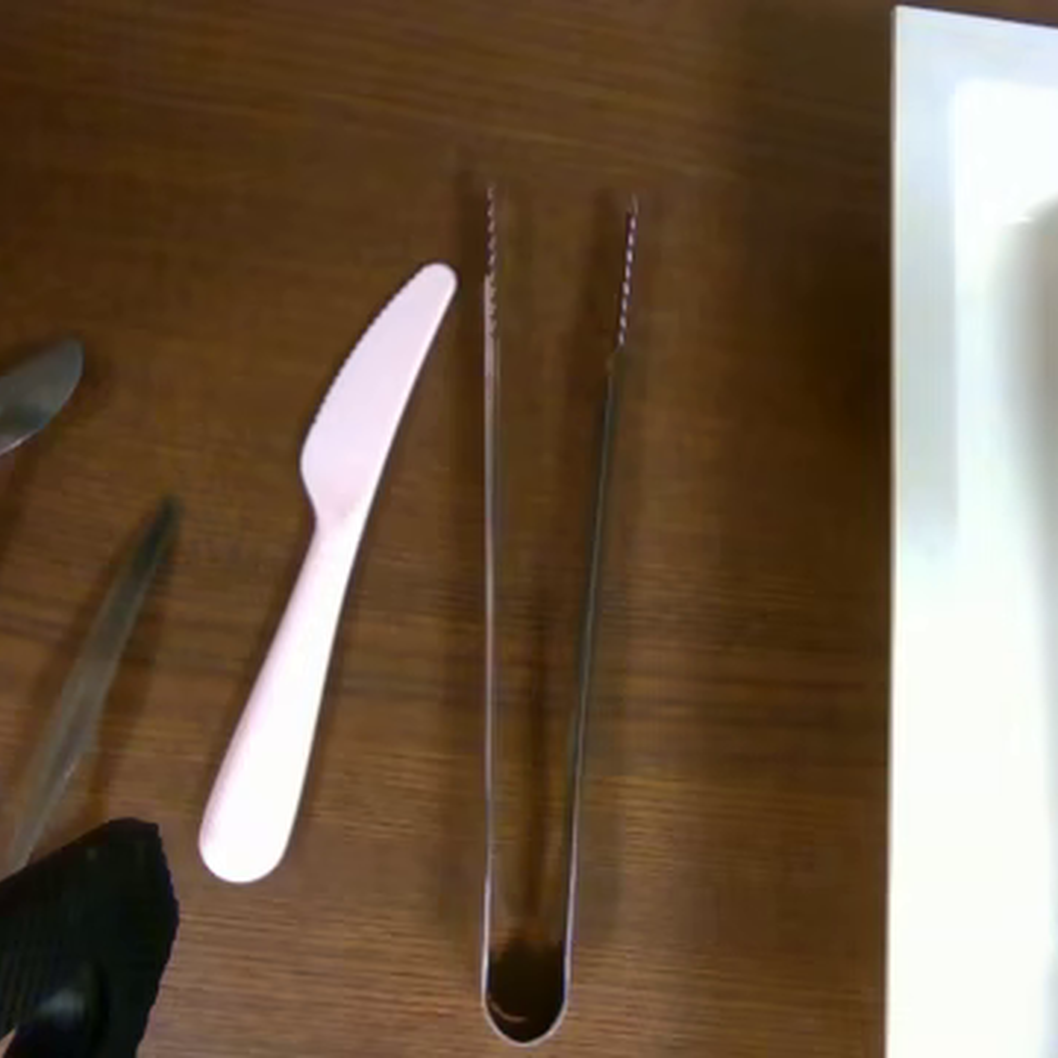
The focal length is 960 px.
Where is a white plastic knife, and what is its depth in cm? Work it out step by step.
Pixel: (354, 427)
Endpoints: (225, 880), (403, 286)
Apparent span = sqrt((403 - 225)**2 + (880 - 286)**2) = 620 px
Physical span ~ 16.5 cm
Depth = focal length * physical span / apparent span = 960 * 16.5 / 620 = 25.5 cm
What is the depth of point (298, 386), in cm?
26.5
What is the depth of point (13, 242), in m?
0.263
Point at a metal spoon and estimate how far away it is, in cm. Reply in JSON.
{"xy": [10, 415], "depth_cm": 25.4}
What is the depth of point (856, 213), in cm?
29.4
